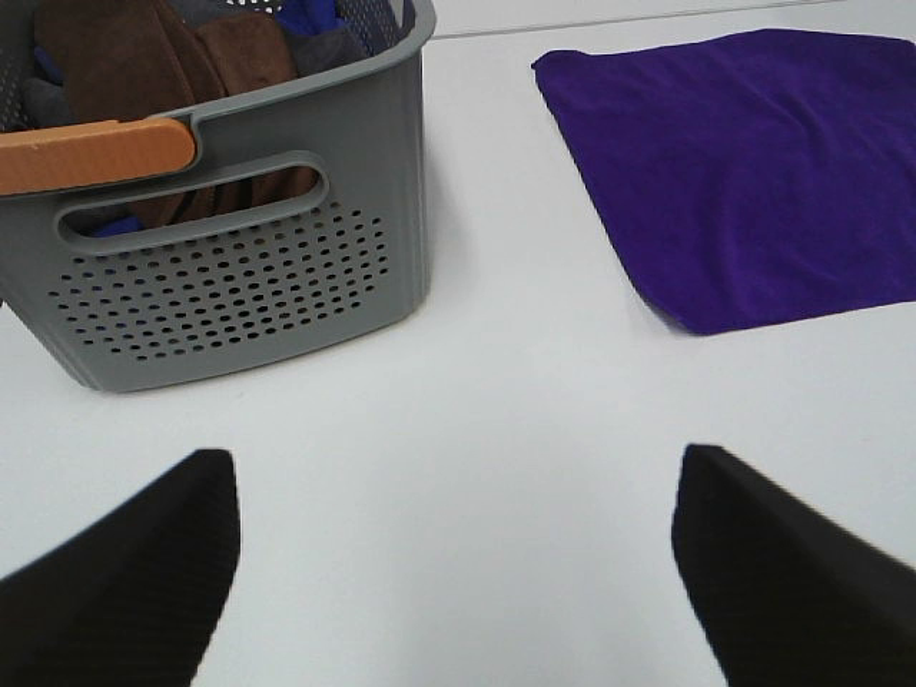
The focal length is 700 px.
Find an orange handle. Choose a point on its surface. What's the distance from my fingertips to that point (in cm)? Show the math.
Where the fingertips would meet: pixel (454, 497), depth ≈ 12.1 cm
Orange handle: pixel (95, 153), depth ≈ 28.4 cm
Ahead = object depth - fingertip depth = 28.4 - 12.1 = 16.3 cm
Right of the fingertips ≈ -14.3 cm
Down from the fingertips ≈ -9.5 cm
Straight-line distance = √(ahead² + right² + down²) = √(16.3² + (-14.3)² + (-9.5)²) = 23.7 cm
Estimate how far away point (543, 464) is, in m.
0.395
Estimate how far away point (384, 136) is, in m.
0.337
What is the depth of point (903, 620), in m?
0.070
